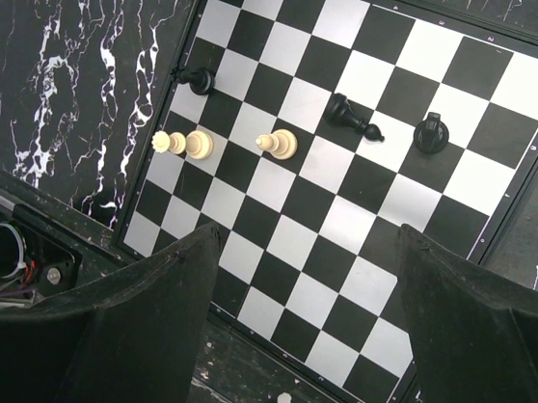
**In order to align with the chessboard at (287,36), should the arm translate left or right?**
Easy: left.

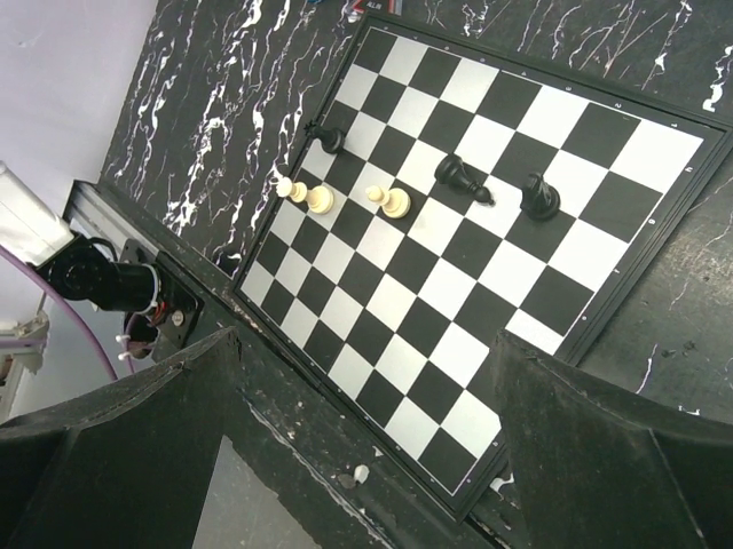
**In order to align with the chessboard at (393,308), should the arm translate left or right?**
Easy: right.

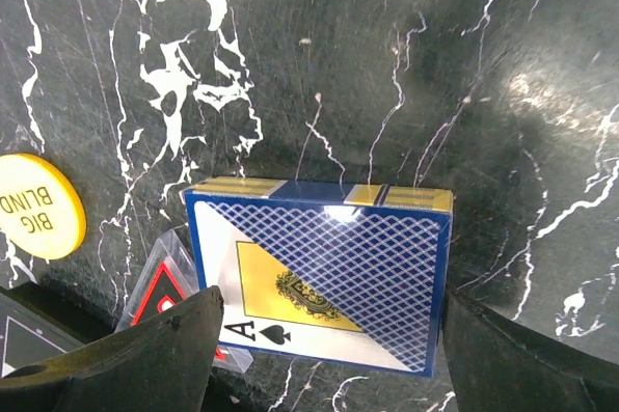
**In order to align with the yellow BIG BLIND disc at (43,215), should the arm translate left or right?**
Easy: left.

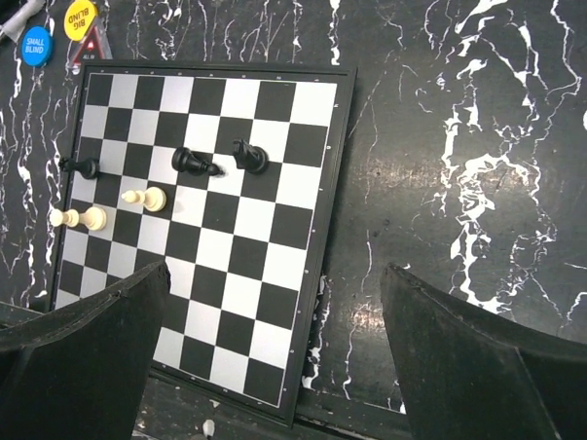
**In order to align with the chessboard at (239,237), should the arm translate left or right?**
Easy: left.

